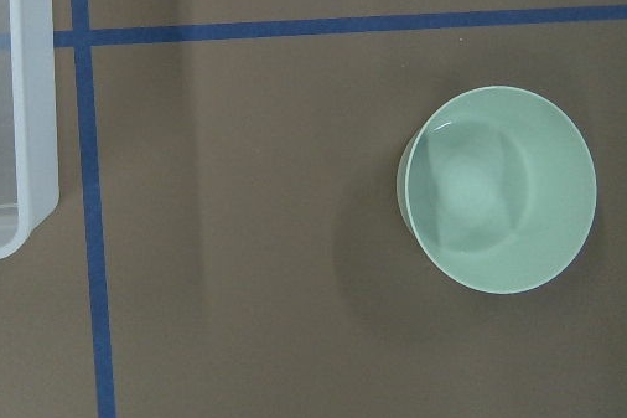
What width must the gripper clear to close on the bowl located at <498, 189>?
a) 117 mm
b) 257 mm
a) 117 mm
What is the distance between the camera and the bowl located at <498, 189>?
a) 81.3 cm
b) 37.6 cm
b) 37.6 cm
